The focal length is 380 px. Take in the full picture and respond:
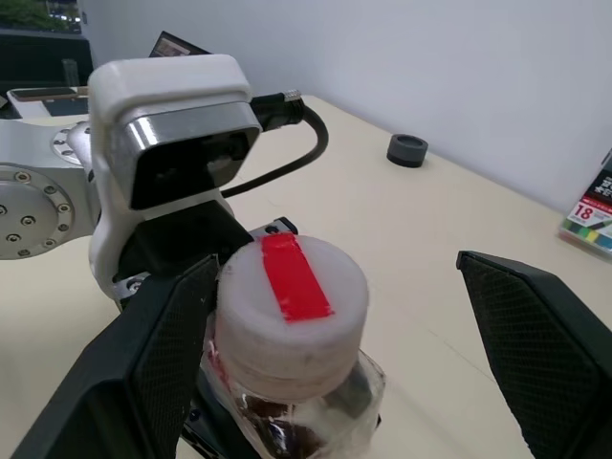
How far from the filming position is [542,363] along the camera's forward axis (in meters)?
0.069

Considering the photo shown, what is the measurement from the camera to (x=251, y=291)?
0.319 ft

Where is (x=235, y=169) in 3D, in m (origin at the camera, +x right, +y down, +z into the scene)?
(-0.025, -0.023, 0.145)

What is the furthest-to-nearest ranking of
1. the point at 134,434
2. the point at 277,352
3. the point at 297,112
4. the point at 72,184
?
the point at 72,184
the point at 297,112
the point at 277,352
the point at 134,434

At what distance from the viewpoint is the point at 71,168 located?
0.178 m

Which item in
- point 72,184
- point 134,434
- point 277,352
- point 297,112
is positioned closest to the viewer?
point 134,434

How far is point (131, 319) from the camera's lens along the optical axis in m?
0.067

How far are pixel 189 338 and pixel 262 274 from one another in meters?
0.028

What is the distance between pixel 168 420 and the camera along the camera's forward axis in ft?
0.222

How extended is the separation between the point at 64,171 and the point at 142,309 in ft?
0.469

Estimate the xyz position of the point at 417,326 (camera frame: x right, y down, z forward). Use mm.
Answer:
(104, 86, 338)

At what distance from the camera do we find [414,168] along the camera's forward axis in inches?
25.84

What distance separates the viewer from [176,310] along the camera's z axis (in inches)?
2.89

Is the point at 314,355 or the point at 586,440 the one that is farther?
the point at 314,355

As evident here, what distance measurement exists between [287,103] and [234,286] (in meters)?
0.069

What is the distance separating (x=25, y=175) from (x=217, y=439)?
5.70 inches

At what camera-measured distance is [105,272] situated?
171 millimetres

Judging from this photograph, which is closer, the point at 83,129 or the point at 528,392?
the point at 528,392

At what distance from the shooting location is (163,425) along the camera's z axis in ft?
0.215

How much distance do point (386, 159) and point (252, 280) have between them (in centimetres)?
60.8

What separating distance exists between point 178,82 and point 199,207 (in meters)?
0.072

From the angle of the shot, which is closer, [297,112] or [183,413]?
[183,413]

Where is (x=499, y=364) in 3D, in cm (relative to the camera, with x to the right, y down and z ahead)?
(4.4, 3.0, 8.4)
